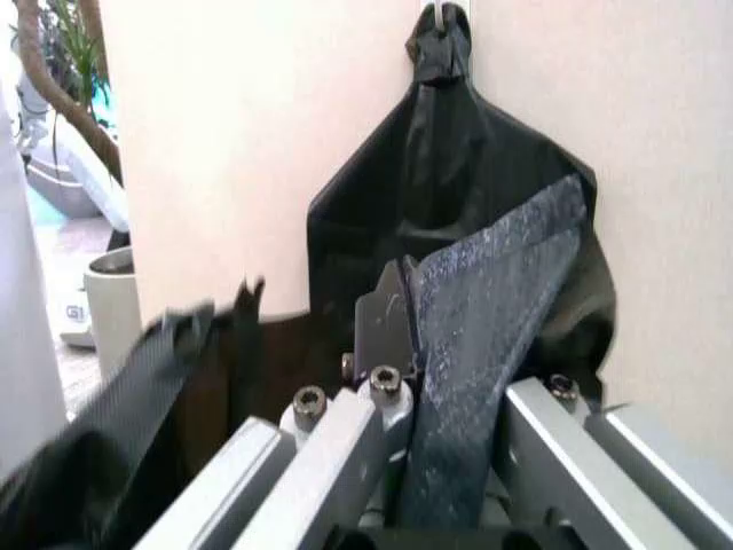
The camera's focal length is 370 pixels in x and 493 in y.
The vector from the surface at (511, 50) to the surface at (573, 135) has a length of 8.7 cm.
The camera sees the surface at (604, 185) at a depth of 35.3 cm.
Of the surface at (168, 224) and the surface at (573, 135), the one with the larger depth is the surface at (168, 224).
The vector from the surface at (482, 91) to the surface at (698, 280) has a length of 23.9 cm.
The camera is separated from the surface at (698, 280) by 33.5 cm.
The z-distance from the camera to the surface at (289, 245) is 50.1 cm.
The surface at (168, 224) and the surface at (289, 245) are 22.4 cm apart.
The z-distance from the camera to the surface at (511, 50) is 36.3 cm.
